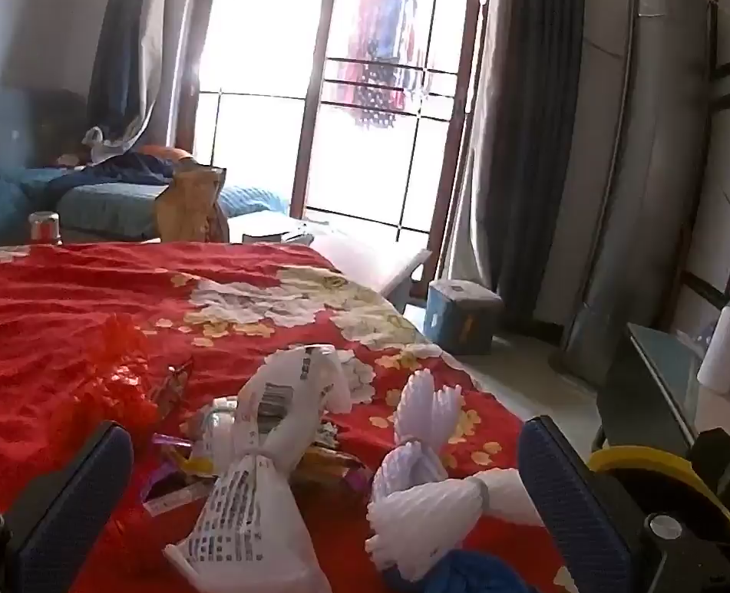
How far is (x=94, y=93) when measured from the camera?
221.5cm

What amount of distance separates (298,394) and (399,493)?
0.258ft

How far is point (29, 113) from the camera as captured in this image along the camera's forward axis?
2149 mm

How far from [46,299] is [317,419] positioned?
0.409 meters

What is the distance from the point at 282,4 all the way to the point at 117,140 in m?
1.222

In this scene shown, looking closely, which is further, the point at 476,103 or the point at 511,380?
the point at 476,103

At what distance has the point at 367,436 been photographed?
1.172 feet

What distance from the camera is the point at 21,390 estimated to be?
1.001 feet

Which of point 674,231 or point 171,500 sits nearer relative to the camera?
point 171,500

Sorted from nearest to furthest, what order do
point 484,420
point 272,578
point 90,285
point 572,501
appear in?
point 572,501 < point 272,578 < point 484,420 < point 90,285

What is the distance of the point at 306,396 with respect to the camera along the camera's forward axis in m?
0.261

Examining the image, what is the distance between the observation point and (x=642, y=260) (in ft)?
5.494

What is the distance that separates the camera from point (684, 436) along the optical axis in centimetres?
74.7

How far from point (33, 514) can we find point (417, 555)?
0.200 meters

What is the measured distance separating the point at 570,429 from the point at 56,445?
1575 millimetres

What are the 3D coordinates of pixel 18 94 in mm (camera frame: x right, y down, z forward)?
(-2037, -1234, 2081)

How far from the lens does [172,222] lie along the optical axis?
1043 mm

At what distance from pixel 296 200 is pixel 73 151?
1.418 m

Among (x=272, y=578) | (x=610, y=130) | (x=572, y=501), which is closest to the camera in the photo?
(x=572, y=501)

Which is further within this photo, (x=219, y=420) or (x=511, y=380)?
(x=511, y=380)

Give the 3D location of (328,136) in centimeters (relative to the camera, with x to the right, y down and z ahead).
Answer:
(-19.2, -88.6, 250.8)

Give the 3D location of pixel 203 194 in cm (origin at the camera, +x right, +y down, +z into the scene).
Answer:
(-38.0, -24.4, 105.8)

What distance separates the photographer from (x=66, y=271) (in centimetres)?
54.1
